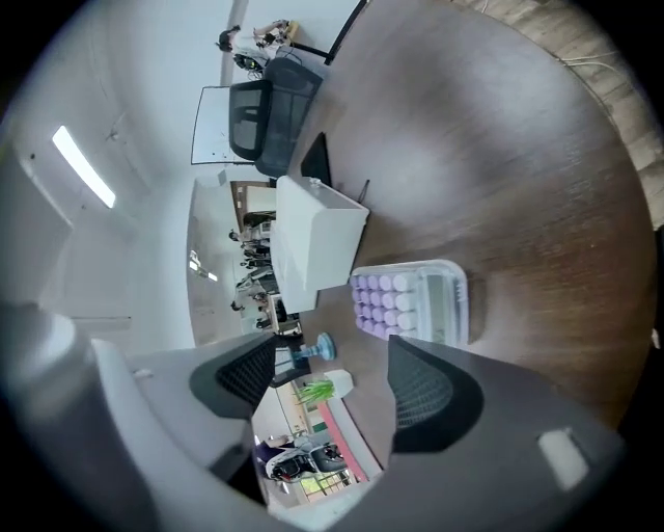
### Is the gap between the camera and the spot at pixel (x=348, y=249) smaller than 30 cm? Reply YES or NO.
YES

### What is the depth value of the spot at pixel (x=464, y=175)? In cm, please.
9.6 cm

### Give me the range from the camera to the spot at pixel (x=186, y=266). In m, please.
2.040 m

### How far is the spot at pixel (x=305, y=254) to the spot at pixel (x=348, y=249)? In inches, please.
2.5 in

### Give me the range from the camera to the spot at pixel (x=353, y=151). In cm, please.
21.8 cm

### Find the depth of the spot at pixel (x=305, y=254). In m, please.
0.214 m

